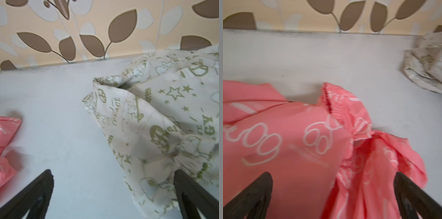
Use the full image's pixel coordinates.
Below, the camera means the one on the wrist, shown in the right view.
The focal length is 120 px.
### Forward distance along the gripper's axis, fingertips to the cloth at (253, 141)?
0.058 m along the approach axis.

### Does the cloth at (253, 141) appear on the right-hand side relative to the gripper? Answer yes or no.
No.

